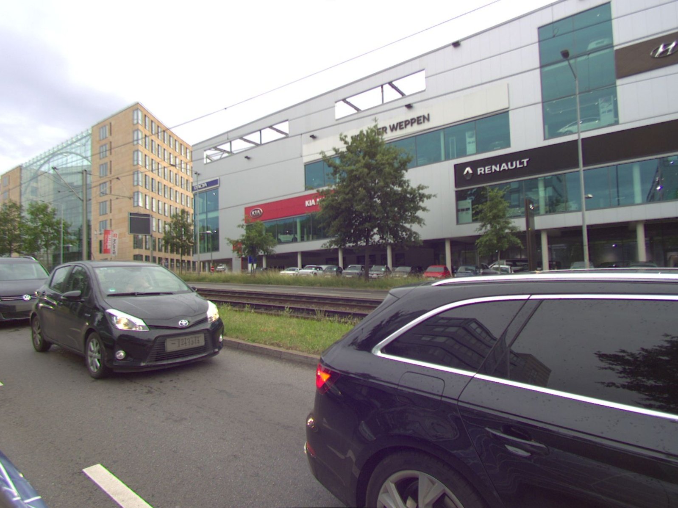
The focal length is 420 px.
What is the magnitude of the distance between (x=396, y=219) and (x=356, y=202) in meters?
3.96

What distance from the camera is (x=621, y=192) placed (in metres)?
29.3

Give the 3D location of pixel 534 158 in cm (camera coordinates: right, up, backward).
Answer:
(1503, 713, -3259)

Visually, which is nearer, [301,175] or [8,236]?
[301,175]

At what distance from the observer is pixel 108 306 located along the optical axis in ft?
17.5

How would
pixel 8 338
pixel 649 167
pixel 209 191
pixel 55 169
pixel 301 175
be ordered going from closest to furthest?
pixel 8 338 < pixel 55 169 < pixel 649 167 < pixel 301 175 < pixel 209 191

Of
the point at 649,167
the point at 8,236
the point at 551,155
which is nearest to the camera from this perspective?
the point at 649,167

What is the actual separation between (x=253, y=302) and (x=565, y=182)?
2573 cm

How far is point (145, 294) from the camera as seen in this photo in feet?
19.3

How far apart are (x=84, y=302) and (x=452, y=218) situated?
111 feet

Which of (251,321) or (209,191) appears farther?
(209,191)

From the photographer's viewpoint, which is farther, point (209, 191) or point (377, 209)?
point (209, 191)

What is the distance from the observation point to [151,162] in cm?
7583

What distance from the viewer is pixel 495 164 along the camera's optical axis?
113 feet

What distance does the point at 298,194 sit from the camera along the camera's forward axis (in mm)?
48136

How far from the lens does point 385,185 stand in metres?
27.3

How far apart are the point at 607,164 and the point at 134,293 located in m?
32.5

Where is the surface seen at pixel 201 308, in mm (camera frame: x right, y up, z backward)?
(-1912, -738, -5854)

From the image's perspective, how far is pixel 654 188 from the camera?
28.1 m

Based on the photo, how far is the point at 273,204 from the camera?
50.5 metres

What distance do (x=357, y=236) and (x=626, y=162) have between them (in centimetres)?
1891

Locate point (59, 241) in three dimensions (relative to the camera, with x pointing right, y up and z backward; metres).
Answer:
(-45.90, 2.00, -68.82)

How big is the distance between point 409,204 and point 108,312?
79.4 feet
